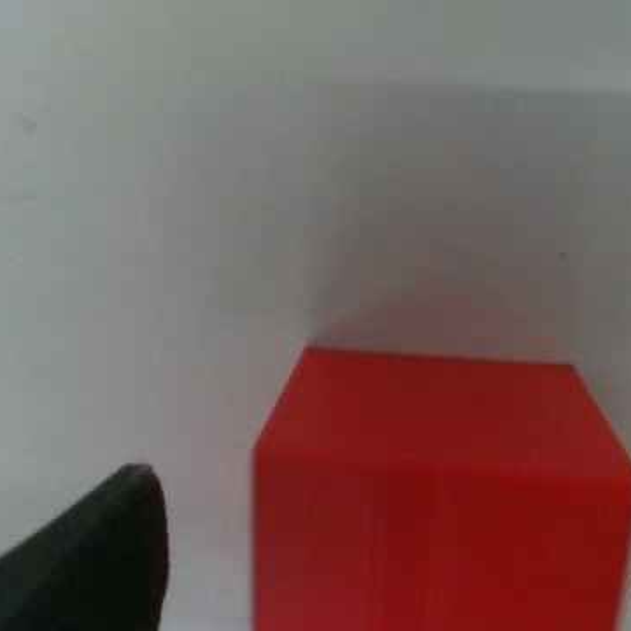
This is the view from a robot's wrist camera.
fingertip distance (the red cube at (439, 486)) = 0.4 in
